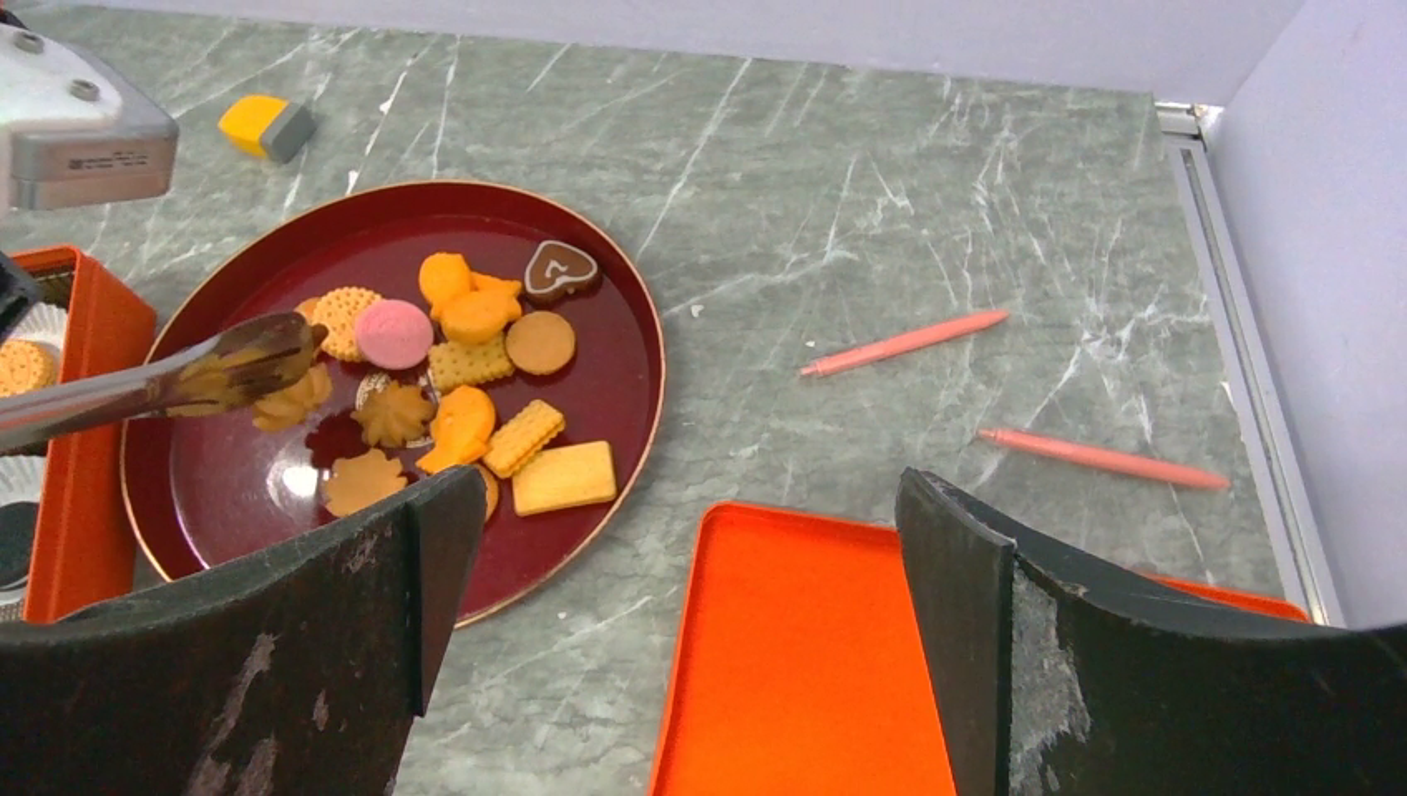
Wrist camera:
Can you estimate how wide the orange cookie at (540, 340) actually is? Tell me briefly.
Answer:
In reality, the orange cookie at (540, 340) is 4.1 centimeters wide.
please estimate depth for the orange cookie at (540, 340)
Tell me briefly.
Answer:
The orange cookie at (540, 340) is at a depth of 43.6 centimeters.
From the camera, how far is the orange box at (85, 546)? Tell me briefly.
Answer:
The orange box at (85, 546) lies at roughly 35.1 centimeters from the camera.
